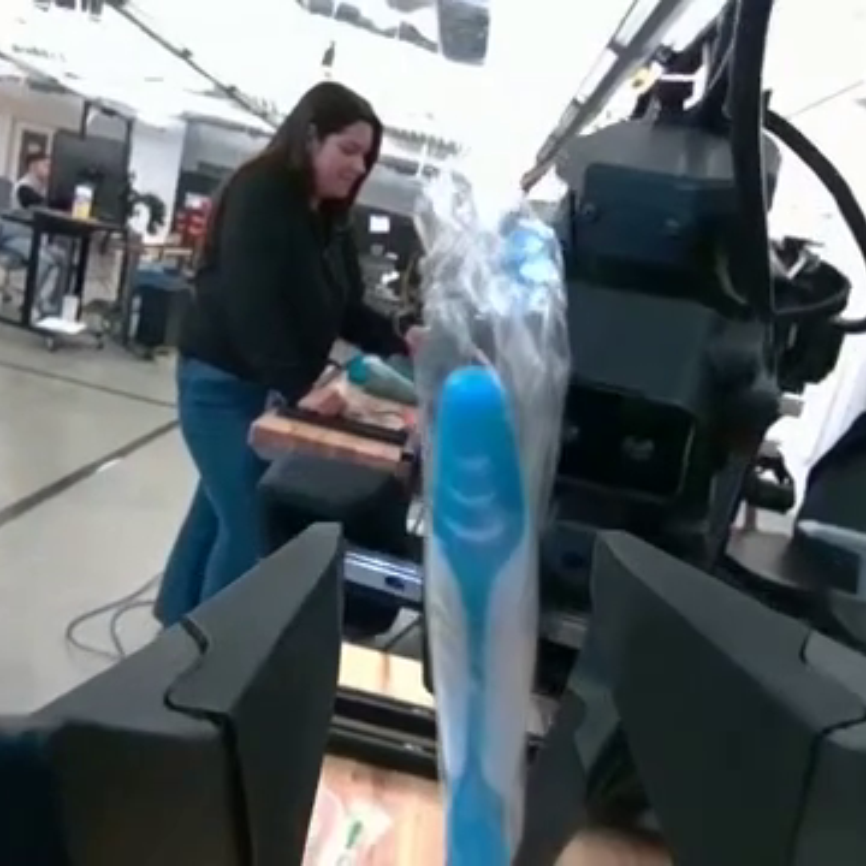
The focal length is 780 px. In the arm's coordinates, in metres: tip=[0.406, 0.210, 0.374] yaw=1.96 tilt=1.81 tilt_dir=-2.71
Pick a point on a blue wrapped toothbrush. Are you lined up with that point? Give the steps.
Blue wrapped toothbrush: at (472, 578)
Going straight down, the gripper lands at: (447, 704)
Offset right in the image ≈ -0.002 m
Offset up in the image ≈ -0.014 m, ignoring height (the point only appears above the landing spot because of the viewpoint)
Image right, in the arm's axes = (cos(yaw), sin(yaw)) = (cos(1.96), sin(1.96)) = (-0.379, 0.925)
Image up, in the arm's axes = (-sin(yaw), cos(yaw)) = (-0.925, -0.379)
Move = offset right × image right + offset up × image up = -0.002 × (-0.379, 0.925) + (-0.014) × (-0.925, -0.379) = (0.014, 0.003) m
Goal = tip + move = (0.406, 0.210) + (0.014, 0.003) = (0.420, 0.213) m
Distance to move = √(0.014² + 0.003²) = 0.014 m
Lined up (within 0.02 m)? 0.014 < 0.02, so yes
